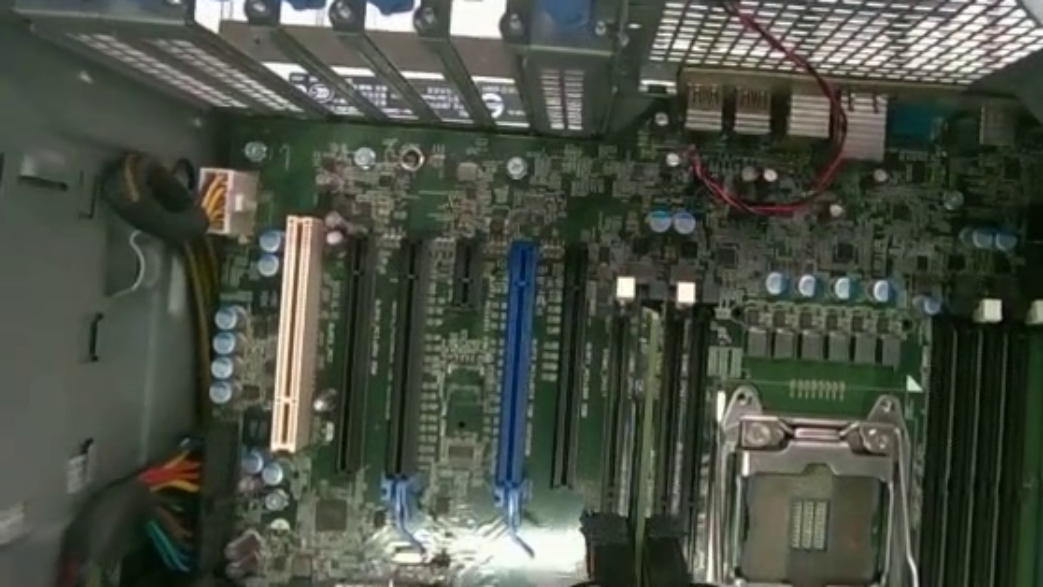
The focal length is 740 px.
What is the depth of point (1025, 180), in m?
0.288
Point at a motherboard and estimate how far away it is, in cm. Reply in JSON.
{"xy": [554, 339], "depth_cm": 28.1}
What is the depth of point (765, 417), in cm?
28.0
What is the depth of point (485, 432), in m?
0.280
